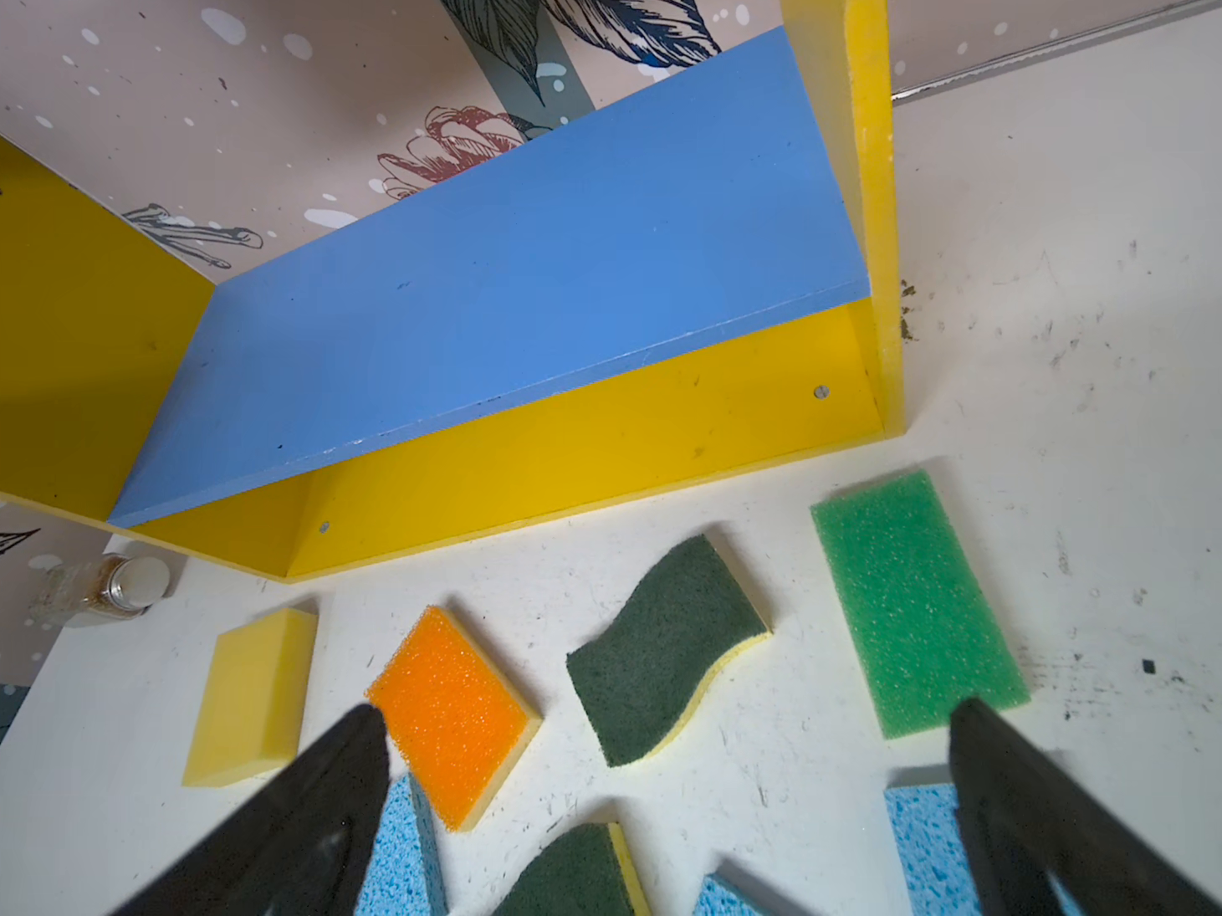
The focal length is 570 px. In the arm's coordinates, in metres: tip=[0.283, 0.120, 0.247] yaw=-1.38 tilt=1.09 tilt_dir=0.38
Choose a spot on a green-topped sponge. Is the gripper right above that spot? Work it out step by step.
Green-topped sponge: at (919, 599)
Where the gripper would land: (831, 778)
Gap right in the image ≈ 0.059 m
Gap up in the image ≈ 0.071 m
Image right, in the arm's axes = (cos(yaw), sin(yaw)) = (cos(-1.38), sin(-1.38)) = (0.190, -0.982)
Image up, in the arm's axes = (-sin(yaw), cos(yaw)) = (0.982, 0.190)
Move = gap right * image right + gap up * image up = 0.059 * (0.190, -0.982) + 0.071 * (0.982, 0.190) = (0.081, -0.044) m
Target = tip + move = (0.283, 0.120) + (0.081, -0.044) = (0.364, 0.076) m
Distance to move = sqrt(0.081^2 + (-0.044)^2) = 0.092 m
Lined up (within 0.02 m)? 0.092 >= 0.02, so no
